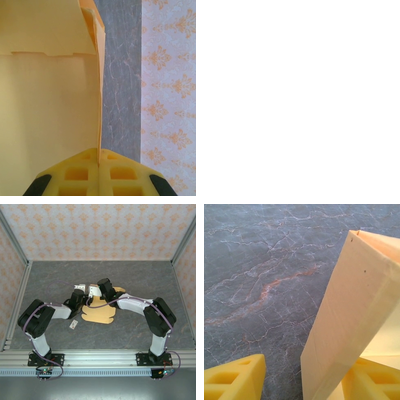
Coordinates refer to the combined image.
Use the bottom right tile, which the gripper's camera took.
Looking through the camera, the point at (298, 292) is about 17.7 centimetres away.
Of the two, the box @ (363, 298) and the point at (275, 370), the one nearest the camera is the box @ (363, 298).
Of the point at (346, 224) and the point at (239, 314), the shallower in depth is the point at (239, 314).
The nearer to the camera, of the point at (359, 339) and the point at (300, 362), is the point at (359, 339).
The camera is separated from the point at (266, 295) by 16.4 centimetres.
